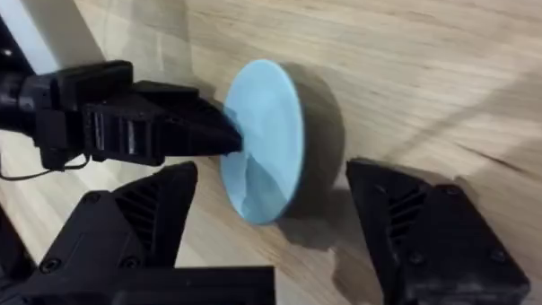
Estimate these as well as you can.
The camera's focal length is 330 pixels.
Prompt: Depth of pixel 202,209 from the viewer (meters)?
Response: That's 0.304 m.

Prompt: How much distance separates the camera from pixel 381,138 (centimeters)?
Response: About 20.1 cm from the camera.

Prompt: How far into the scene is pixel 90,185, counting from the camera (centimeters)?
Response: Pixel 90,185 sits about 43.8 cm away.

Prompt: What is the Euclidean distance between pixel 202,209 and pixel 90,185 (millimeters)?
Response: roughly 223 mm

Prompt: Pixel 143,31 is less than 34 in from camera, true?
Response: yes

